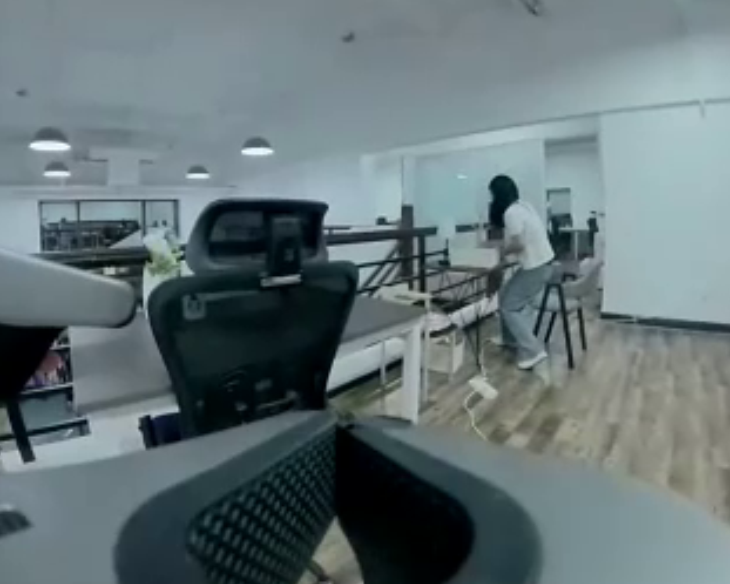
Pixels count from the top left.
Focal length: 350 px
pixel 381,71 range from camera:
4.11m.
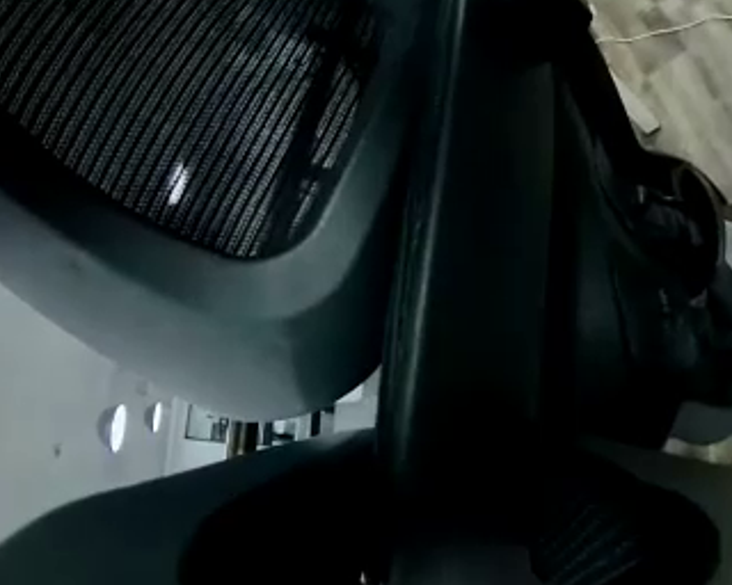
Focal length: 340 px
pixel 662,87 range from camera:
0.78m.
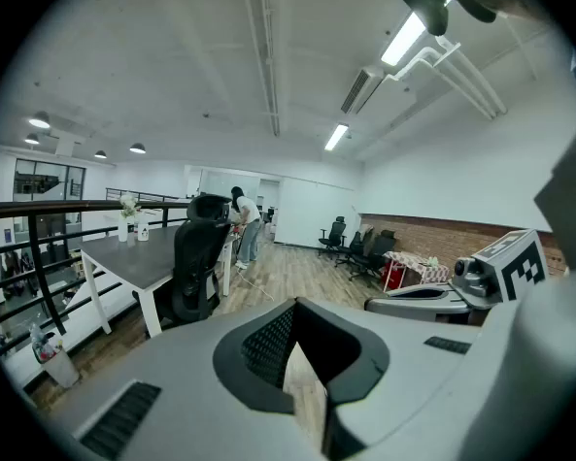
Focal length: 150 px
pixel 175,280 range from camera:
0.67m.
